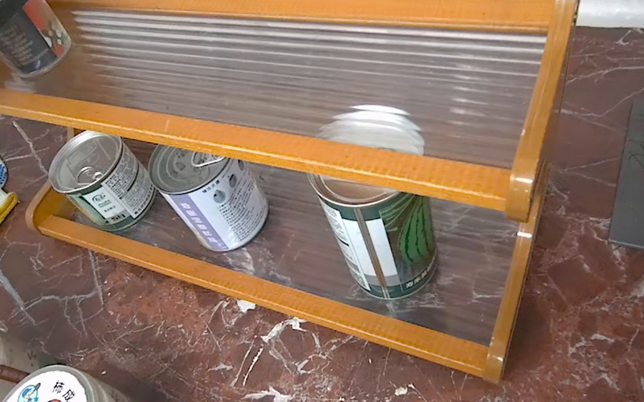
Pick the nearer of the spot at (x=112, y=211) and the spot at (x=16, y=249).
the spot at (x=112, y=211)
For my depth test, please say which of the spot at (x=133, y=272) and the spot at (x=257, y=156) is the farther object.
the spot at (x=133, y=272)
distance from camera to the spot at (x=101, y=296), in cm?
roughly 48.6 centimetres
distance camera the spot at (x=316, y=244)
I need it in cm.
roughly 44.5 centimetres
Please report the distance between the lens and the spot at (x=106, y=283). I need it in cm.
roughly 49.4 centimetres
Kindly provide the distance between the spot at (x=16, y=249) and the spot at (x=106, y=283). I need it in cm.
roughly 14.3 centimetres
